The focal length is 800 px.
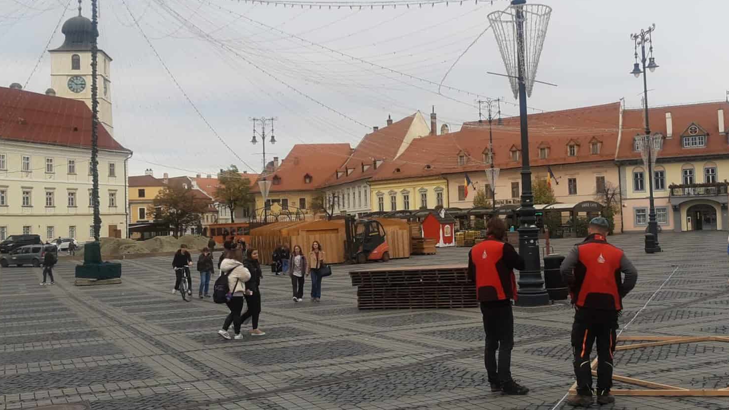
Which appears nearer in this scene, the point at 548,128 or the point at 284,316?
the point at 284,316

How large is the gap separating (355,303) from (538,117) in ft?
192

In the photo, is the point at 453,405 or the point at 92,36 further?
the point at 92,36

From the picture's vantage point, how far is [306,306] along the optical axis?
18.4 m

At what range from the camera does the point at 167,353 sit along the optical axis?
11765mm

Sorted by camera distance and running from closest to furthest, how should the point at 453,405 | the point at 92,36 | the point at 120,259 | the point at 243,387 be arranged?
the point at 453,405 → the point at 243,387 → the point at 92,36 → the point at 120,259

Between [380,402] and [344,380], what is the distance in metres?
1.27

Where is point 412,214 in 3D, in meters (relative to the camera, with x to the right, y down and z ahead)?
(3.35, 0.67, 54.81)

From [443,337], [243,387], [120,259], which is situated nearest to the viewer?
[243,387]

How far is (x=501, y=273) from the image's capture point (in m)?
7.80

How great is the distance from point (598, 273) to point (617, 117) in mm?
67508

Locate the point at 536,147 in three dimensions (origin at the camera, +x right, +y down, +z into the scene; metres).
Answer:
(16.27, -5.43, 74.51)

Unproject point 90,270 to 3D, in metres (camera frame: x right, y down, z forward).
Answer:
(-10.00, 2.40, 30.00)

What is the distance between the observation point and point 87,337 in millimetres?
14005

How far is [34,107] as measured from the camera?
80.1 meters

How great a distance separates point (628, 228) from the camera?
68.7 meters

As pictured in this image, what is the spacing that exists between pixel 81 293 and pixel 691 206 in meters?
55.0

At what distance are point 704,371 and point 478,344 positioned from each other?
3484 millimetres

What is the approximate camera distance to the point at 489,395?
773cm

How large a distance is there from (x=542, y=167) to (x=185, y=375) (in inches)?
2605

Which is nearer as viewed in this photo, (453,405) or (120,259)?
(453,405)

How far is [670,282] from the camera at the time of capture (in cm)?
1982

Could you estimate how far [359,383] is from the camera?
875cm
